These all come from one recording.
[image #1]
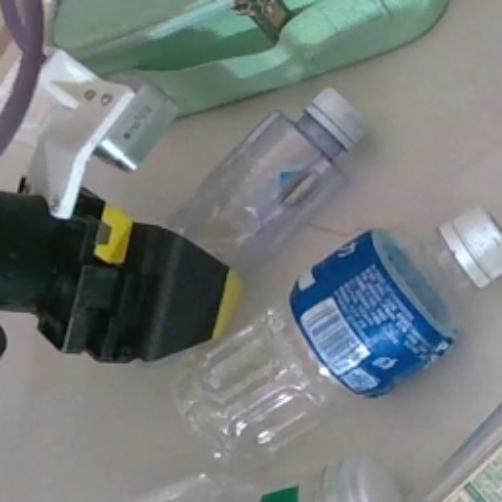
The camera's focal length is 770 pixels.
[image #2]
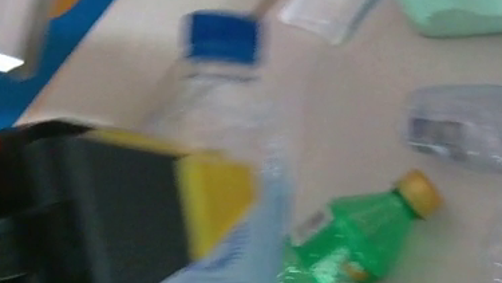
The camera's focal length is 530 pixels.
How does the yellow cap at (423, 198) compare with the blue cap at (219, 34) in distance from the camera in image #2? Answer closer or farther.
farther
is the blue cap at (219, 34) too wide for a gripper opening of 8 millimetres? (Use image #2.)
yes
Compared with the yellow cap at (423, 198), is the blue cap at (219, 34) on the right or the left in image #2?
left
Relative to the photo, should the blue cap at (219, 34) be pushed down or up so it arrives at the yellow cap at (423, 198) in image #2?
down
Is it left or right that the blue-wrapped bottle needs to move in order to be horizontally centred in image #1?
left
